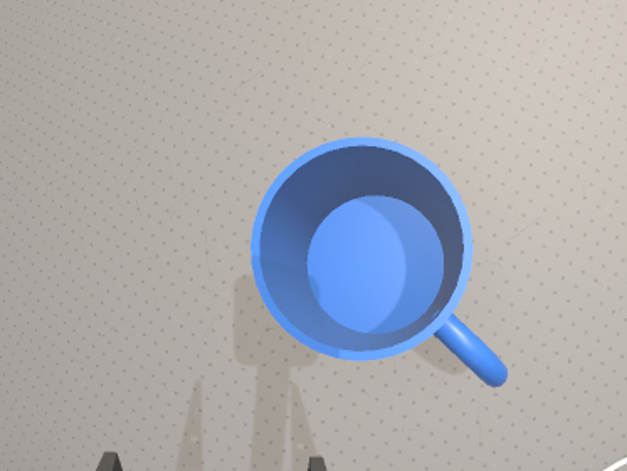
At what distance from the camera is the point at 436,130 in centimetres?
26.2

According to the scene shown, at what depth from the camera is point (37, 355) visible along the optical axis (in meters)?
0.287

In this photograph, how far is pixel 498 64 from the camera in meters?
0.260

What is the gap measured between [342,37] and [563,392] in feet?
0.705

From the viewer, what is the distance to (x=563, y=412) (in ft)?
0.770

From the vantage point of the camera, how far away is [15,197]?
303 mm

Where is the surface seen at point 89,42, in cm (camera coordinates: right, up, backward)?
(-14.0, 12.5, -30.6)

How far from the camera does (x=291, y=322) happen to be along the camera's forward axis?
174 millimetres

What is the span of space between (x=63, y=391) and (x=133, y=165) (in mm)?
140

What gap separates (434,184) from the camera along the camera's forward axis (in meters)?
0.178

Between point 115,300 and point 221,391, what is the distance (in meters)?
0.079

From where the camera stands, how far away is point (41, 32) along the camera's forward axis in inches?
12.42

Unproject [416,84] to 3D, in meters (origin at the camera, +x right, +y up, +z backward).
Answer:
(0.054, 0.078, -0.267)

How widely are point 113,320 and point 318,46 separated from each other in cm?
18.9
